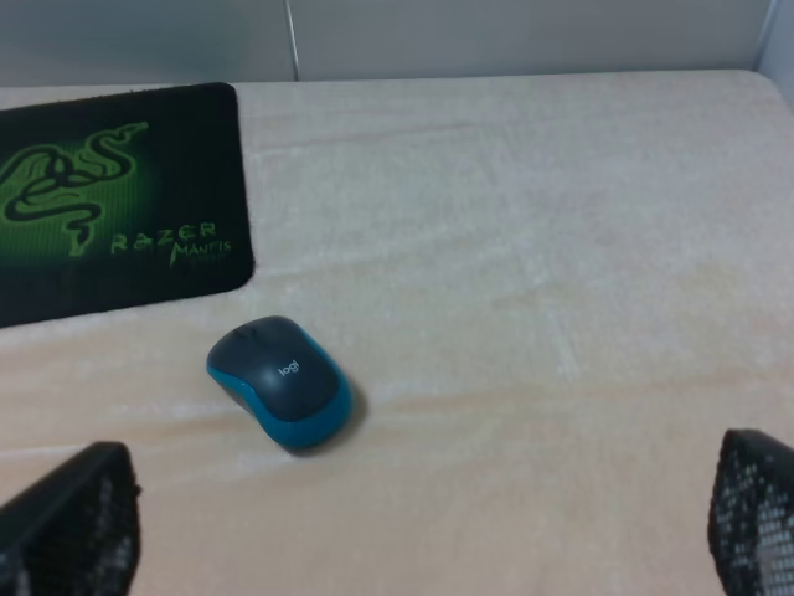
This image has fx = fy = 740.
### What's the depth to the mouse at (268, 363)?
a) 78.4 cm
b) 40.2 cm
b)

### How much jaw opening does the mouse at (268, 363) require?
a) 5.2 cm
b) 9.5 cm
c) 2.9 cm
a)

